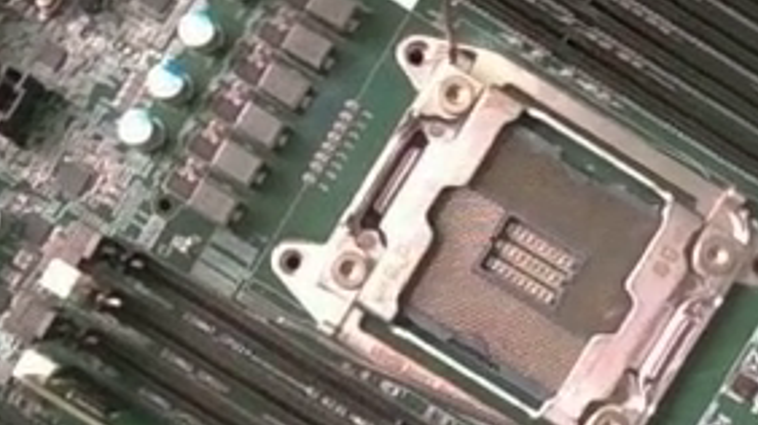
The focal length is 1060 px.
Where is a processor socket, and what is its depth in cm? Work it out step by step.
Pixel: (528, 267)
Edges: (371, 172), (687, 357)
Span in the image = √((687 - 371)² + (357 - 172)²) = 366 px
Actual span ≈ 8.3 cm
Distance = focal length · actual span / span in the image = 1060 · 8.3 / 366 = 24.0 cm
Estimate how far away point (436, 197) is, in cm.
24.3
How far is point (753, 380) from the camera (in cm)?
24.7
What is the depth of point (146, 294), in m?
0.246
